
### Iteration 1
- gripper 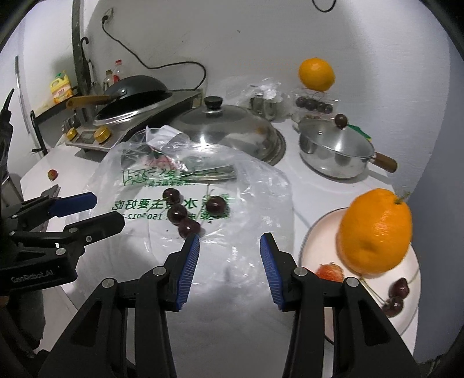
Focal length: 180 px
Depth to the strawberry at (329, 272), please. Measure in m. 0.137m.

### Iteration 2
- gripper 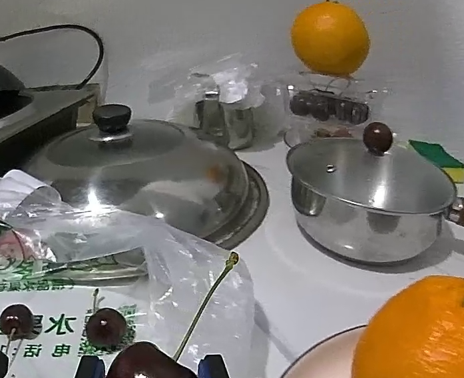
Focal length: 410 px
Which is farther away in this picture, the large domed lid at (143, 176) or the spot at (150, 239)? The large domed lid at (143, 176).
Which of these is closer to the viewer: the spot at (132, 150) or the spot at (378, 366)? The spot at (378, 366).
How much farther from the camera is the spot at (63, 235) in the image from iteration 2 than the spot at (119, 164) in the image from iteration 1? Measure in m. 0.053m.
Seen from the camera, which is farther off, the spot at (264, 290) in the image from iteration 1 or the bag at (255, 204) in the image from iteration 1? The bag at (255, 204) in the image from iteration 1.
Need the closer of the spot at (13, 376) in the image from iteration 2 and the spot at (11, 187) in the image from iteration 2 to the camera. The spot at (13, 376) in the image from iteration 2.
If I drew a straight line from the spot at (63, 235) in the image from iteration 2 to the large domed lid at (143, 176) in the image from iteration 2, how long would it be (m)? 0.104m.
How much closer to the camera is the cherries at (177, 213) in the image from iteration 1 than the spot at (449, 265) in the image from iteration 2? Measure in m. 0.133m.
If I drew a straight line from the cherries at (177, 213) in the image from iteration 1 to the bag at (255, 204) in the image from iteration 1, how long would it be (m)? 0.099m.
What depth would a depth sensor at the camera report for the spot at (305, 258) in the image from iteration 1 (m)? 0.165m.
